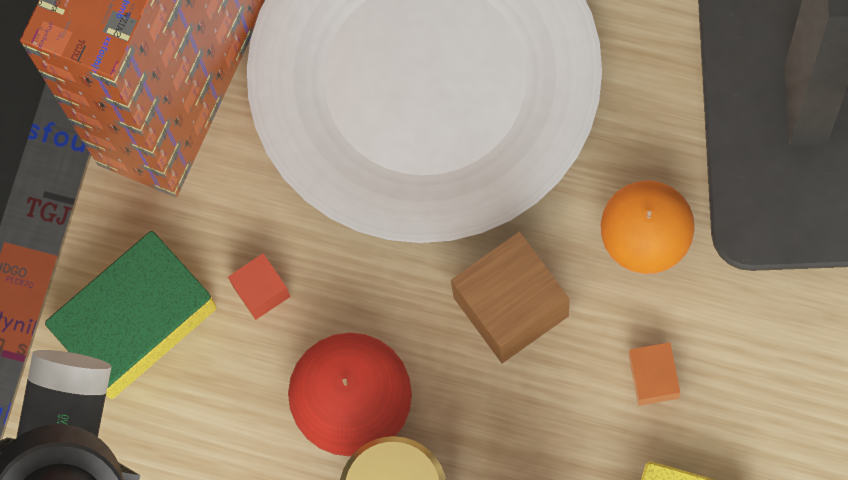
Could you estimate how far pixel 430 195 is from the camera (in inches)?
71.25

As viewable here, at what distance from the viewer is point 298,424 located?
68.51 inches

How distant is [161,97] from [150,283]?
0.149 m

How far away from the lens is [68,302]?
177.4 centimetres

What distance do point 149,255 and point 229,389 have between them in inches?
4.08

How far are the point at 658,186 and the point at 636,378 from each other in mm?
125

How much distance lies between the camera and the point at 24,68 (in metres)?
2.653

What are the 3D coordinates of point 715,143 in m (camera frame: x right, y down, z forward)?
(0.194, -0.064, 1.808)

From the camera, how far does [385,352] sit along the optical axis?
1.736 m

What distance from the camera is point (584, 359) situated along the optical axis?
1.788m

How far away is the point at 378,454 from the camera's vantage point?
1656 millimetres

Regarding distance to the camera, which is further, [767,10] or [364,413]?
[767,10]

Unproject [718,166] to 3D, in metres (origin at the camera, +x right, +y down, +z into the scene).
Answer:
(0.196, -0.049, 1.805)

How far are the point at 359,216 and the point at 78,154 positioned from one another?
3.207ft

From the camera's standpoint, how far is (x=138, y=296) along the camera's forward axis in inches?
69.81
